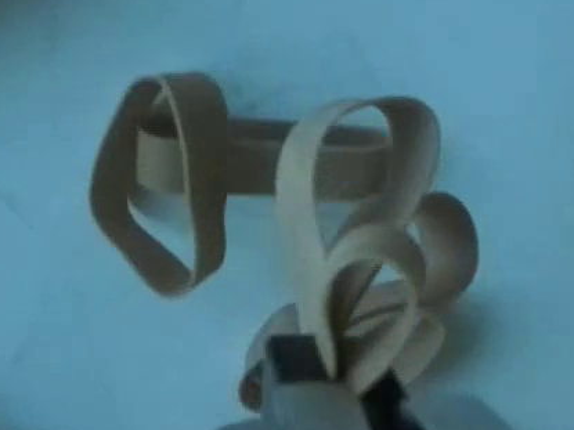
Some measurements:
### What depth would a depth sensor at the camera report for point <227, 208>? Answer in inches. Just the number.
9.7

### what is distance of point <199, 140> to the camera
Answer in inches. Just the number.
8.4

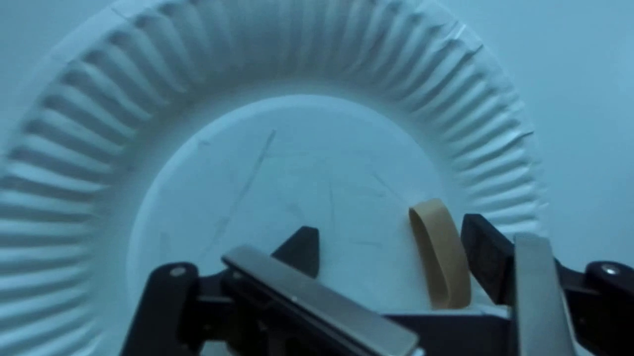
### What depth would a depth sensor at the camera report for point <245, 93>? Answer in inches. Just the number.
5.7

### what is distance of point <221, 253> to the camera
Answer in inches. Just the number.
5.8

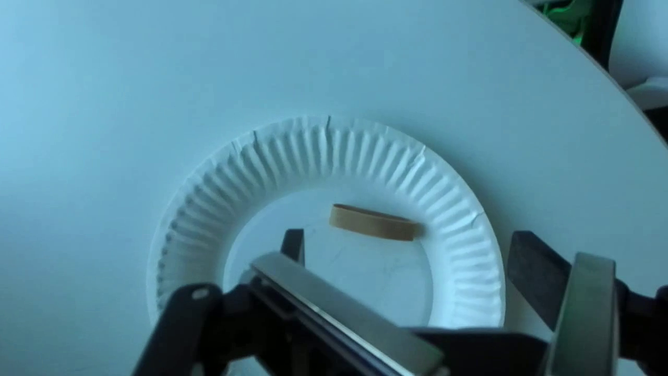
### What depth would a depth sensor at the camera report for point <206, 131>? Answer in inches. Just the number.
9.8

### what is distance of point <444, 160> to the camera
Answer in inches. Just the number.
9.5

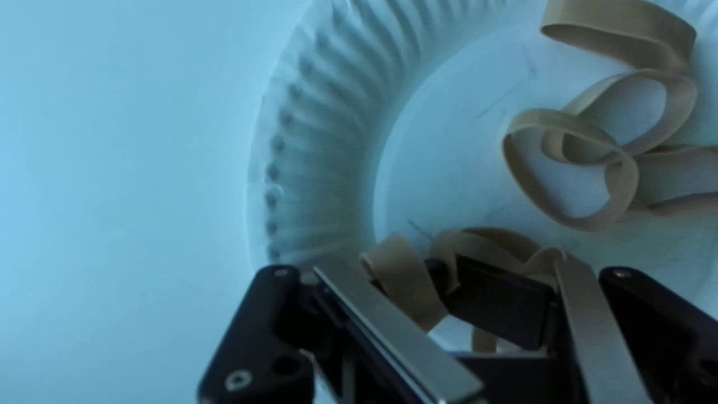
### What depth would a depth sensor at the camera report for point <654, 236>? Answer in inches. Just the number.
6.4

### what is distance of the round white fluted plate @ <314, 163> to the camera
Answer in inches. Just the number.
5.8

